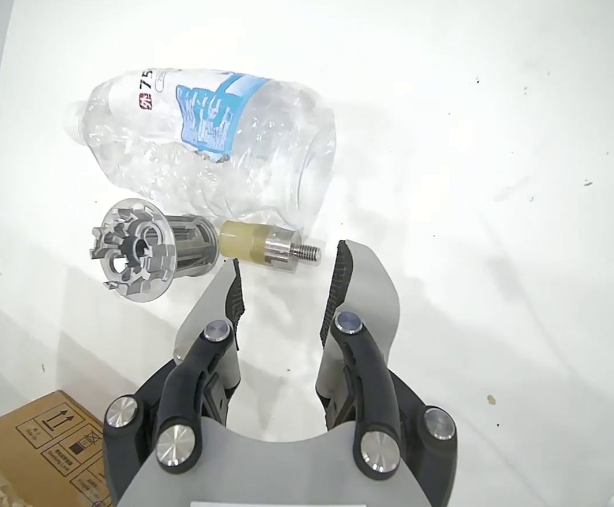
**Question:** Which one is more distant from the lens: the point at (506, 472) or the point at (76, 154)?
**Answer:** point at (76, 154)

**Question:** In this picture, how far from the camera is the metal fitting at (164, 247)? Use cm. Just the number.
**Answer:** 13.7

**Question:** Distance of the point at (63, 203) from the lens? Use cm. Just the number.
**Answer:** 22.5

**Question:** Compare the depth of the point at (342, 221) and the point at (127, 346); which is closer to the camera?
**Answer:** point at (342, 221)

